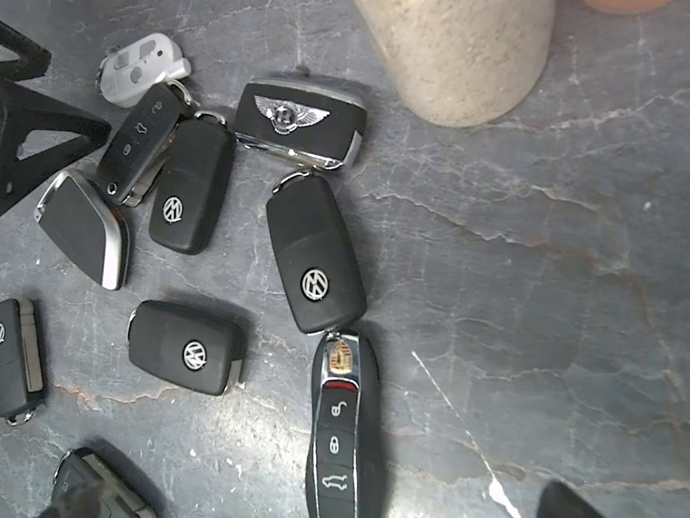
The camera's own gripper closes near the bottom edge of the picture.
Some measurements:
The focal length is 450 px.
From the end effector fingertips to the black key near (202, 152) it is 17.0 centimetres.
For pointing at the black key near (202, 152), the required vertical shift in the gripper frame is up.
